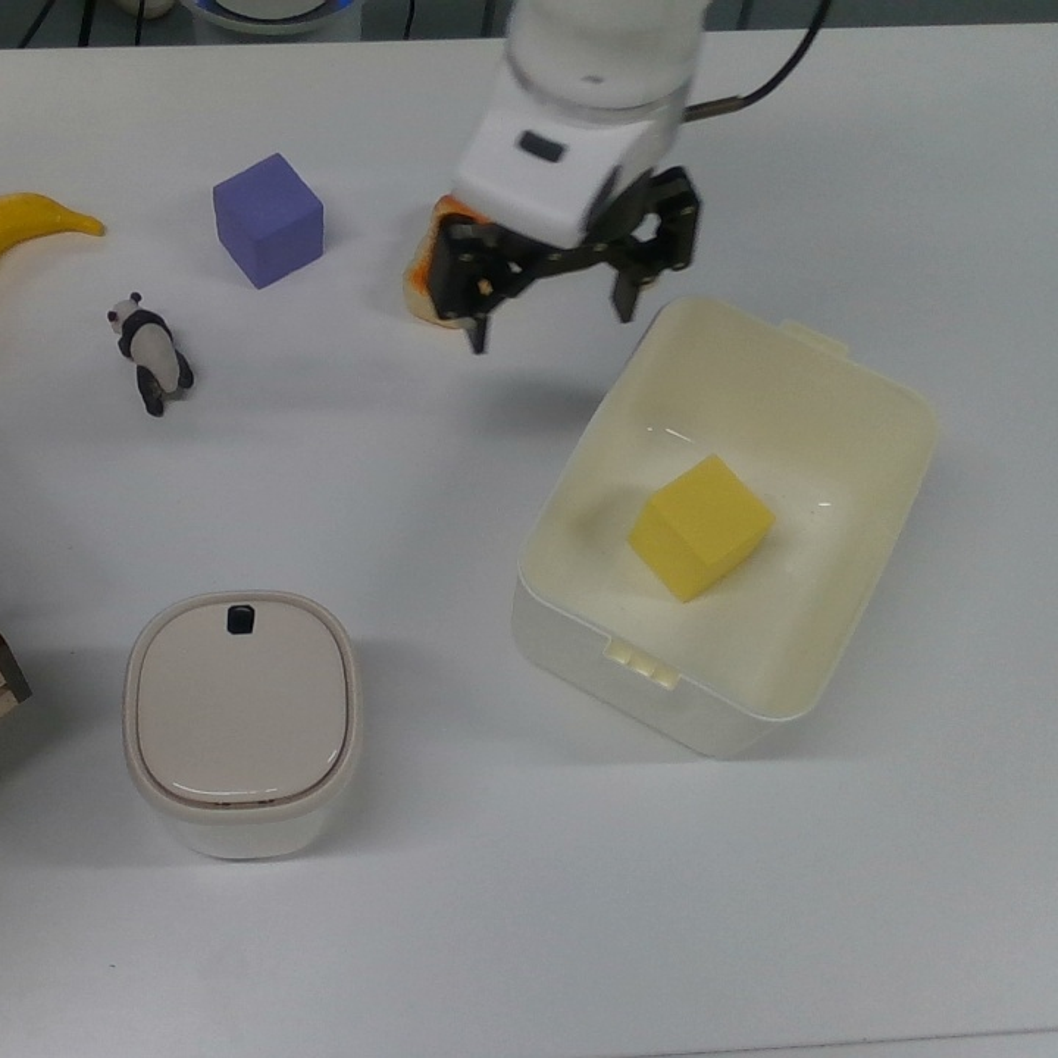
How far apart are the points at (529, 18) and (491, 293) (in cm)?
18.3
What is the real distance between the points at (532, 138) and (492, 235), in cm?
11.1
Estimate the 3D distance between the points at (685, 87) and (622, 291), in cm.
19.4
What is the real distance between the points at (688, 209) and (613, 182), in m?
0.119
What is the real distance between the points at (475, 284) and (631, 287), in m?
0.093
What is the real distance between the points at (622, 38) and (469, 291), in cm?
21.0
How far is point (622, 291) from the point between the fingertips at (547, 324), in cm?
4.8
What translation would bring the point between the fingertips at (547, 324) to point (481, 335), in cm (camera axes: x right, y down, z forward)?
-4.2, 1.1, -2.6
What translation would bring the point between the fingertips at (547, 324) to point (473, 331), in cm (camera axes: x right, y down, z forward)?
-4.6, 0.8, -2.4
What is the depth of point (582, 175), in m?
0.579
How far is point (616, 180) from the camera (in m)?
0.600
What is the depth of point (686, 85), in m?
0.590
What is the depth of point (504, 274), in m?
0.725
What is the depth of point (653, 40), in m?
0.549
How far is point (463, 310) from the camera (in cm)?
74.3
